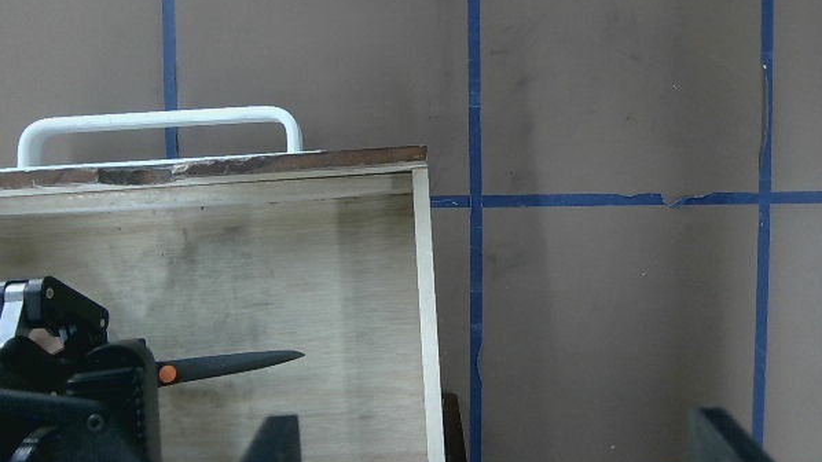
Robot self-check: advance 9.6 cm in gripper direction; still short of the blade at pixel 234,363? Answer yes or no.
Yes
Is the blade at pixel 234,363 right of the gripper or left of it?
Left
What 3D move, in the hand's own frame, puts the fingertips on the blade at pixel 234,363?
14.0 cm to the left, 6.9 cm down and 21.7 cm forward
